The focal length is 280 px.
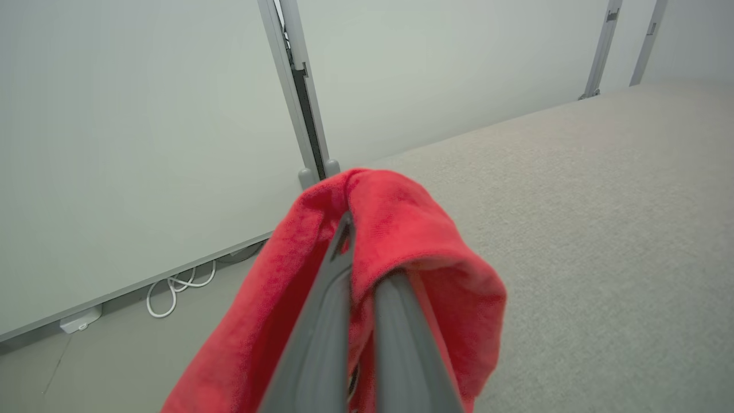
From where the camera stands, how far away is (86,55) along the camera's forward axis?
0.478 metres

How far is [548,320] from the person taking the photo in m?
0.229

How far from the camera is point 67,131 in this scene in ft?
1.703

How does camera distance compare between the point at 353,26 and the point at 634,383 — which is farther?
the point at 353,26

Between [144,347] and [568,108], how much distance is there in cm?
112.8

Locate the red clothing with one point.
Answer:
[396,229]

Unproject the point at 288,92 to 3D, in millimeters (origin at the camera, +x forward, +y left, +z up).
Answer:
(660, 179, 264)

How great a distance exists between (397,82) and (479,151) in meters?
0.383

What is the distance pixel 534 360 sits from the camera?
0.688 ft

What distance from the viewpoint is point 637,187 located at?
1.090 ft

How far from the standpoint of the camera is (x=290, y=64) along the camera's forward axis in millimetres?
638

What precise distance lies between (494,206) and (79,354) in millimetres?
1014

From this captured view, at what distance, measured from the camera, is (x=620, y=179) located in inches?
13.74

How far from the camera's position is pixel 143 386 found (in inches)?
23.09

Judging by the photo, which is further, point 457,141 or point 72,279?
point 72,279

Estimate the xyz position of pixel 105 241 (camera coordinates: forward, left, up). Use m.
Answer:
(0.648, 0.621, -0.090)

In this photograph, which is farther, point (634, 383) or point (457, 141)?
point (457, 141)

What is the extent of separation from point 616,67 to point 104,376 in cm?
174.7
